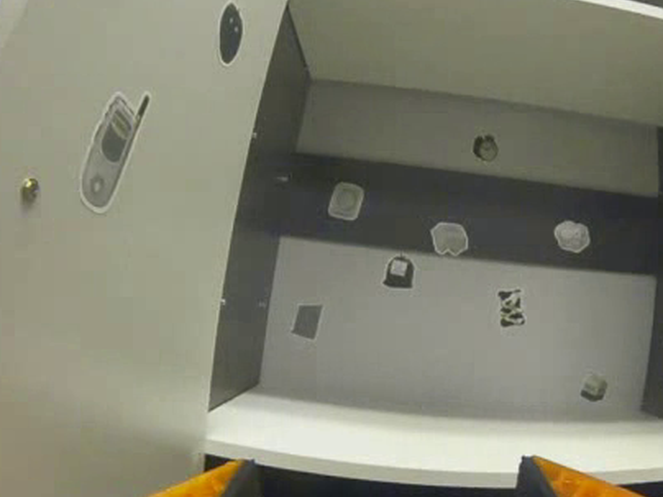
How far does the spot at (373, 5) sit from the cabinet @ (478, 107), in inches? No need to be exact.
~10 in

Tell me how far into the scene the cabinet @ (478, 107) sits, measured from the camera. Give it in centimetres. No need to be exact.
Somewhere near 63 cm.

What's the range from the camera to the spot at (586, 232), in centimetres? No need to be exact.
That's 61 cm.

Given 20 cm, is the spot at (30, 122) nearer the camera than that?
Yes.

